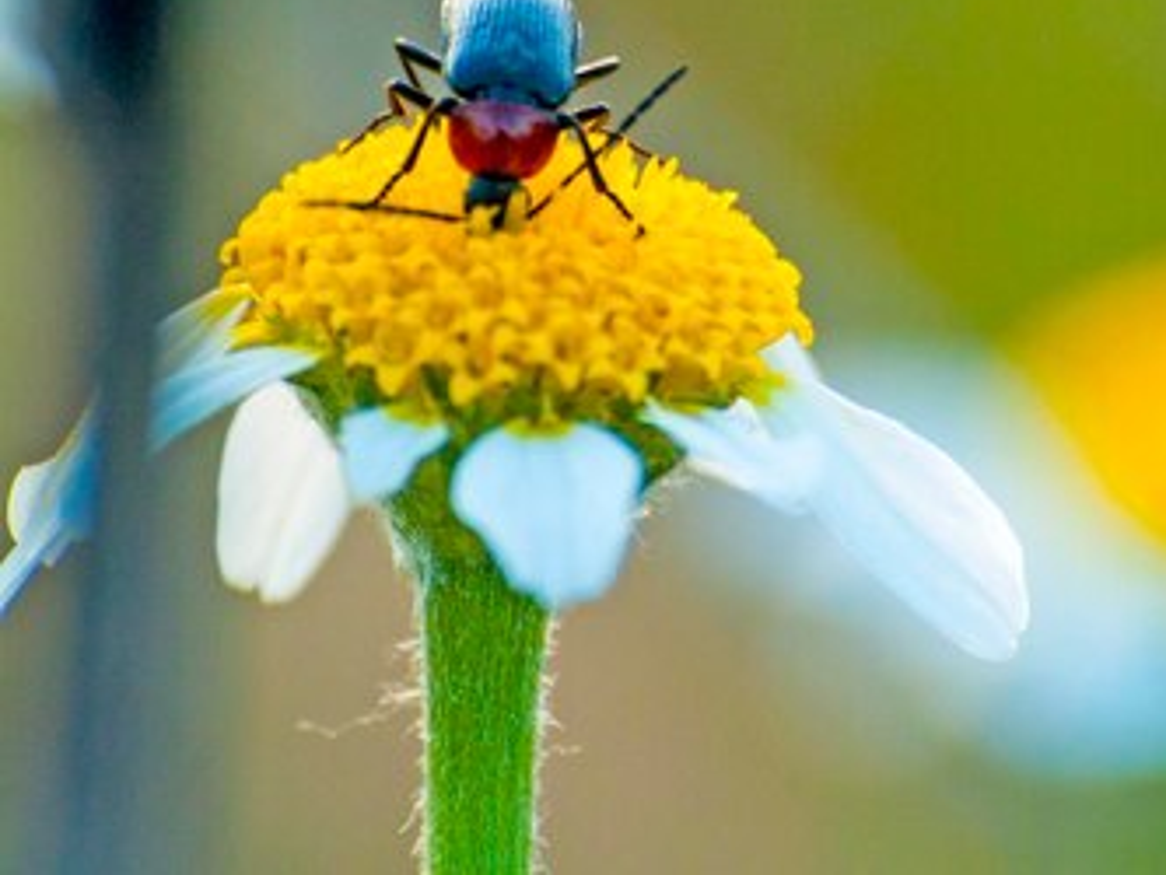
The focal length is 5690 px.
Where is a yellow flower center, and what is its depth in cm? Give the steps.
Position in the image: (516, 288)
Endpoints: (222, 267), (803, 316)
Apparent span = sqrt((803 - 222)^2 + (316 - 267)^2) = 583 px
Physical span: about 1.0 cm
Distance from the camera = focal length * physical span / apparent span = 5690 * 1.0 / 583 = 9.8 cm
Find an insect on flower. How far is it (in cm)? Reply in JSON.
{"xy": [505, 96], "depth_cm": 10.1}
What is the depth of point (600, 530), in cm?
9.2
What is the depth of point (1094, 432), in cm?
20.5
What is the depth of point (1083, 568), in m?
0.200
